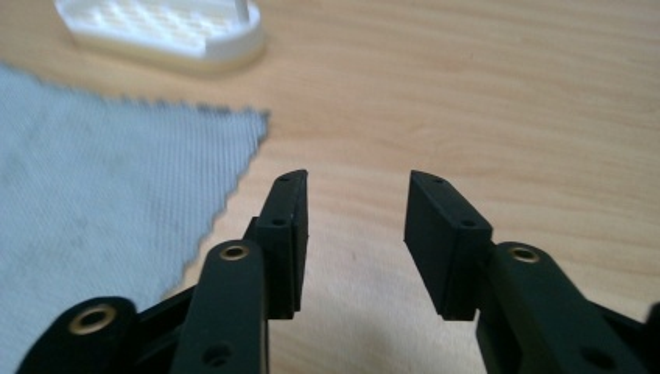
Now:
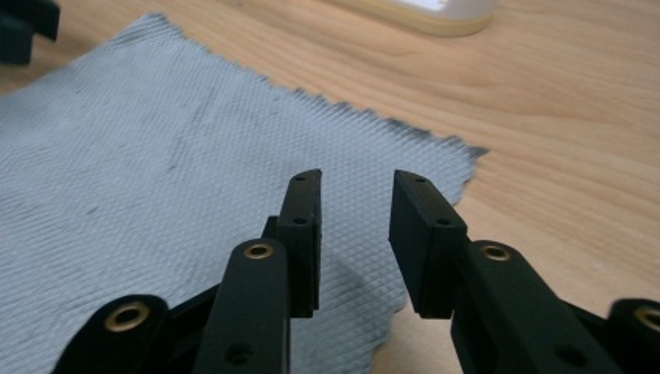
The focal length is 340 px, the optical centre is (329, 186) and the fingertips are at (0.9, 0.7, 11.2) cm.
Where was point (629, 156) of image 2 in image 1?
[355, 164]
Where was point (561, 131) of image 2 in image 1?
[303, 151]
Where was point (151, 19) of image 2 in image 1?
out of view
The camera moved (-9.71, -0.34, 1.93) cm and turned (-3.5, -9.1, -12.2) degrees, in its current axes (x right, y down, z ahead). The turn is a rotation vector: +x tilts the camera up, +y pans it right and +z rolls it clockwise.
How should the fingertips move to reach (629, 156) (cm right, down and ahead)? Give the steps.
Same point in image 1: (355, 164)
Lens distortion: small
Without the rotation = (355, 164) rotated by (3.5, 9.1, 12.2) degrees = (417, 154)
Shift in x = 417 - 629 = -212 px
Pixels from centre = 417 - 329 = 88 px
Depth = (focal length * move right - pixels from centre * move ahead) / shift = (340 * (-9.71) - 88 * 1.93) / (-212) = (-3301.4 - 169.84) / (-212) = -3471.24 / (-212) = 16.4 cm
Right of the camera: about 14.7 cm
Down from the camera: about -1.5 cm
Offset = (right, down, depth) - fingertips = (14.7, -1.5, 16.4) - (0.9, 0.7, 11.2) = (13.8, -2.2, 5.2) cm
Would the fingertips close on that exact spot? no
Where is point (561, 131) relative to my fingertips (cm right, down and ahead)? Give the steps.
Same point in image 1: (303, 151)
Lens distortion: small
Without the rotation = (303, 151) rotated by (3.5, 9.1, 12.2) degrees = (367, 131)
Shift in x = 367 - 561 = -194 px
Pixels from centre = 367 - 329 = 38 px
Depth = (focal length * move right - pixels from centre * move ahead) / shift = (340 * (-9.71) - 38 * 1.93) / (-194) = (-3301.4 - 73.34) / (-194) = -3374.74 / (-194) = 17.4 cm
Right of the camera = (x - centre x) * depth / focal length = (561 - 329) * 17.4 / 340 = 11.9 cm
Down from the camera = (y - centre y) * depth / focal length = (131 - 186) * 17.4 / 340 = -2.8 cm
Offset = (right, down, depth) - fingertips = (11.9, -2.8, 17.4) - (0.9, 0.7, 11.2) = (11.0, -3.5, 6.2) cm
Would the fingertips close on that exact spot? no
